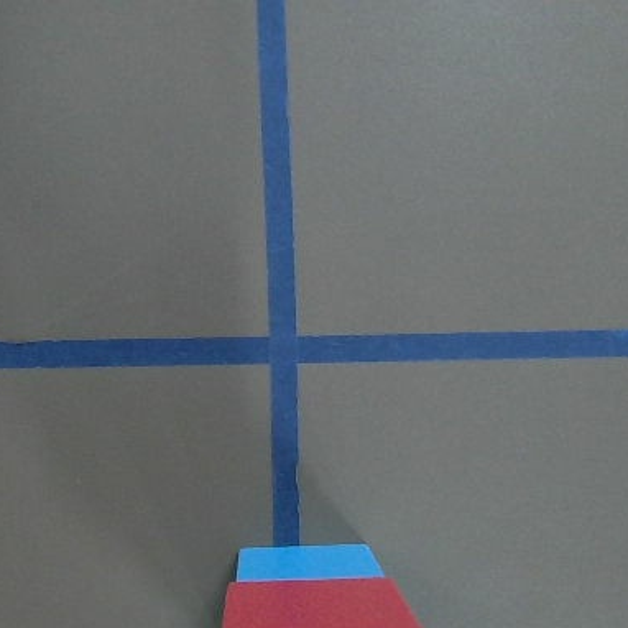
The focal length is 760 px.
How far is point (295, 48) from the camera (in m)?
0.270
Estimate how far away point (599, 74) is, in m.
0.272
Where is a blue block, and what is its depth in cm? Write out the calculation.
Location: (296, 563)
Opposite edges: (238, 565), (376, 560)
Size in the image = √((376 - 238)² + (565 - 560)²) = 138 px
Actual size ≈ 4.7 cm
Distance from the camera = focal length × actual size / size in the image = 760 × 4.7 / 138 = 25.9 cm
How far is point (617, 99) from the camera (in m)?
0.273
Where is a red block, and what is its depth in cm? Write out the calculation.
Location: (350, 617)
Opposite edges: (223, 621), (415, 617)
Size in the image = √((415 - 223)² + (621 - 617)²) = 192 px
Actual size ≈ 5.2 cm
Distance from the camera = focal length × actual size / size in the image = 760 × 5.2 / 192 = 20.6 cm
